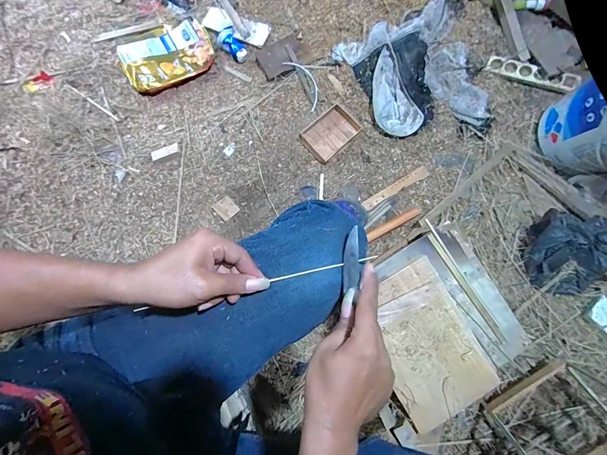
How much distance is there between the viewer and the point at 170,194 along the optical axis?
907 millimetres

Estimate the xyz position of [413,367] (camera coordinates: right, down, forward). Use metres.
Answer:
(0.213, 0.270, 0.611)

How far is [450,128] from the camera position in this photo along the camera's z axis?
3.133 ft

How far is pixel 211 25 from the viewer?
1034mm

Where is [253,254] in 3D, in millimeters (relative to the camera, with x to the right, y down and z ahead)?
(-60, 33, 381)

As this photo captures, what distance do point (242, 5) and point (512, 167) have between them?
1.028 m

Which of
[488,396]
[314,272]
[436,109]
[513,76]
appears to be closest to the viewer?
[314,272]

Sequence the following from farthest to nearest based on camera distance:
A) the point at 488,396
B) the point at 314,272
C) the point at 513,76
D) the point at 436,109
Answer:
the point at 513,76 → the point at 436,109 → the point at 488,396 → the point at 314,272

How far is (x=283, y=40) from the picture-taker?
102.3 centimetres

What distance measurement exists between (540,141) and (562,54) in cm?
31.2

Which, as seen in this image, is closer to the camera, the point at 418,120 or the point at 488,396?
the point at 488,396

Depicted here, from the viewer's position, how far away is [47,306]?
1.026 ft

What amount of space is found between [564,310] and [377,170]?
63.6 centimetres

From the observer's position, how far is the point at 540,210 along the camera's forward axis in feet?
3.092

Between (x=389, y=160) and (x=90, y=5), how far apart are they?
1133 millimetres

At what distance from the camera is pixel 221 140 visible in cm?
95.6

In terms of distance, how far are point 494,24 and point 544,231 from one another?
742mm

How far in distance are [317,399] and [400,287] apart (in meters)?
0.372

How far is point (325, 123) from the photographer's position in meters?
0.961

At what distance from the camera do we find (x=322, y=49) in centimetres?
102.0

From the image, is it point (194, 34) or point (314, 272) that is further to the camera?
point (194, 34)

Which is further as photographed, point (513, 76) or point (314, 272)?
point (513, 76)

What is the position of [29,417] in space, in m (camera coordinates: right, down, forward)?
(-0.212, 0.147, 0.244)
